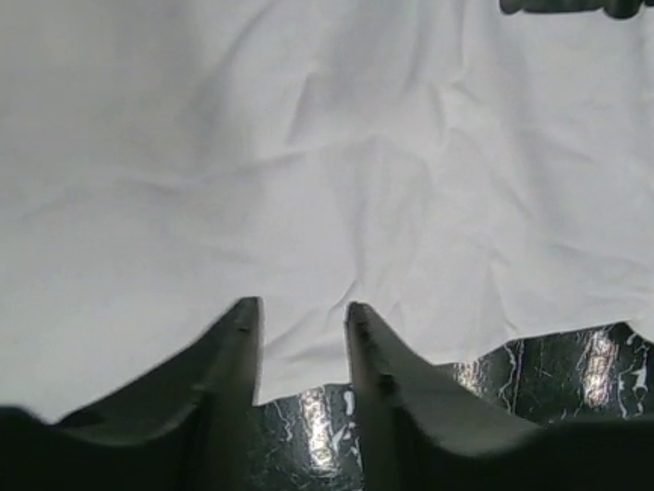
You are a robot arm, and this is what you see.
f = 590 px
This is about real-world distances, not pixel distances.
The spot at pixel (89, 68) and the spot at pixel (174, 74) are 0.9 in apart.
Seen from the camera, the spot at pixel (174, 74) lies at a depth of 6.9 in.
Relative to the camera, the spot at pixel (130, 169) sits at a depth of 7.3 in.
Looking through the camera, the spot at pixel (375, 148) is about 8.2 in away.
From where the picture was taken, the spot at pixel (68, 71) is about 6.5 in away.
